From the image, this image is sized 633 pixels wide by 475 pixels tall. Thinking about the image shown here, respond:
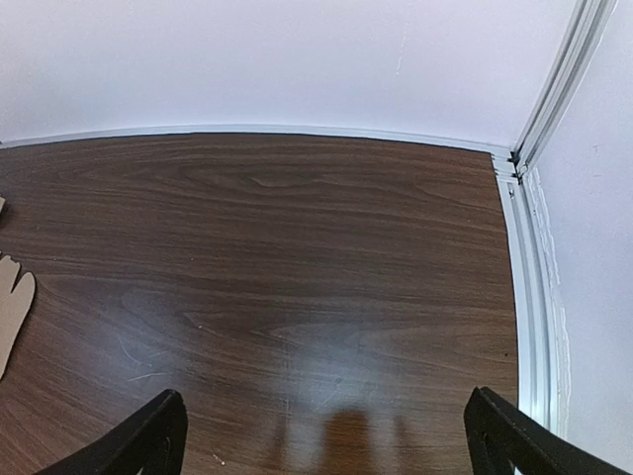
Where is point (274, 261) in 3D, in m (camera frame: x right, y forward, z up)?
(-0.050, 0.357, -0.028)

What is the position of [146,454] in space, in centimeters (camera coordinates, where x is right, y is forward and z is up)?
(-4.6, 6.7, -5.8)

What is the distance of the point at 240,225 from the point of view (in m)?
0.38

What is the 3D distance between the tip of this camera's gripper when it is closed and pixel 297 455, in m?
0.22

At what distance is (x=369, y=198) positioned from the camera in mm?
389

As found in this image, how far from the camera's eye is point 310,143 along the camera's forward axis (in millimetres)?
441

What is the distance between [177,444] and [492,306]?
0.32 metres

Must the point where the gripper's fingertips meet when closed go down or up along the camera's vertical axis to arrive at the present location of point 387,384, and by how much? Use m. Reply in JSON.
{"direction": "down", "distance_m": 0.081}

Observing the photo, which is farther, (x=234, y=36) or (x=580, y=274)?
(x=234, y=36)

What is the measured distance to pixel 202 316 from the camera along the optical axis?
331mm

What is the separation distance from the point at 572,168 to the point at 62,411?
2.118 feet

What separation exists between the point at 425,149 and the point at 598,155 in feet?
0.74

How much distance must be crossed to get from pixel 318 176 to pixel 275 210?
7.0 centimetres

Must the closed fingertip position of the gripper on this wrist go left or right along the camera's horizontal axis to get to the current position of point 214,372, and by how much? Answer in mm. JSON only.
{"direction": "left", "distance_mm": 107}

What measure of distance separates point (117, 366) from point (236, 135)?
347 millimetres

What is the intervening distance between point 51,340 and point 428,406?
447mm

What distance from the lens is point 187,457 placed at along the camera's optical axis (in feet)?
0.84

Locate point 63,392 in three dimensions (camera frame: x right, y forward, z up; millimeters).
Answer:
(-307, 287, -186)

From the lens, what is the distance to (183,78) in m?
0.40

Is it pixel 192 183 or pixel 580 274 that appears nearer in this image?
pixel 580 274

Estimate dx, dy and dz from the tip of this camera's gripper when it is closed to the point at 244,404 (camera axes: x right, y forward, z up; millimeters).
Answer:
(-73, 191, -103)

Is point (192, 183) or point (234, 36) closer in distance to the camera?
point (234, 36)

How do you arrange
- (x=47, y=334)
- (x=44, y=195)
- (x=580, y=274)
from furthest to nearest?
(x=44, y=195)
(x=47, y=334)
(x=580, y=274)

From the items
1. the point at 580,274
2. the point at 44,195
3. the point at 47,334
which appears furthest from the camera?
the point at 44,195

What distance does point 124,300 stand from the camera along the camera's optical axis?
0.35m

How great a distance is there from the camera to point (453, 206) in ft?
1.23

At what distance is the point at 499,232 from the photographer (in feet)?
1.16
